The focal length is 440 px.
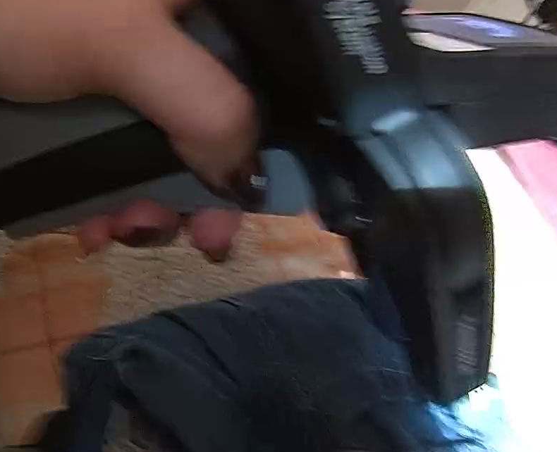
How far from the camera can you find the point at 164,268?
19.9 cm

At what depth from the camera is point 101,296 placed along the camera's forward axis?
176 mm

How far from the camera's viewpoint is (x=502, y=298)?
1.264ft

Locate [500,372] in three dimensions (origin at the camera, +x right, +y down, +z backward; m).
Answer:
(0.186, 0.109, -0.306)

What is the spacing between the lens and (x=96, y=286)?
17.9 cm

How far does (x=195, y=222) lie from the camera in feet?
0.368

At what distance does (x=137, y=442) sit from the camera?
132mm

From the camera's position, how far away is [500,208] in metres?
0.575

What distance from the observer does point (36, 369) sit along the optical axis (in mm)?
151

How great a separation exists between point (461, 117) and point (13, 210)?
103 millimetres

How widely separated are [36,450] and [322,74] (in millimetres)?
88

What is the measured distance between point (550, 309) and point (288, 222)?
0.402 metres

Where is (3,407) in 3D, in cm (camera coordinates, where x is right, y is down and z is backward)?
(-10.9, 7.3, -13.8)

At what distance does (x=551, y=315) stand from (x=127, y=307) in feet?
1.616

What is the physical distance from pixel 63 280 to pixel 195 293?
0.201ft

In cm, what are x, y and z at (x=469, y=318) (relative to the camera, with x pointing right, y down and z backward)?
(4.4, 1.9, -9.1)

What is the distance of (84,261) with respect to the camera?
0.603ft
